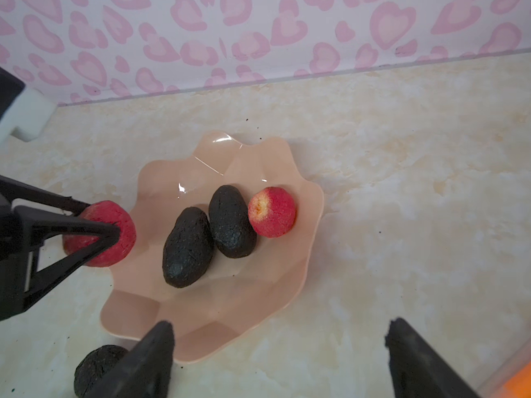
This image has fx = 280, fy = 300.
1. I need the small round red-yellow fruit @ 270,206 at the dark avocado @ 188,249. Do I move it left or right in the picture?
left
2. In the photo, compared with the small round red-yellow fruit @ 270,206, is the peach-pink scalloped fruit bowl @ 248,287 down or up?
down
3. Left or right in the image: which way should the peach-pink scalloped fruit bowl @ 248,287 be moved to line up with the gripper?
right
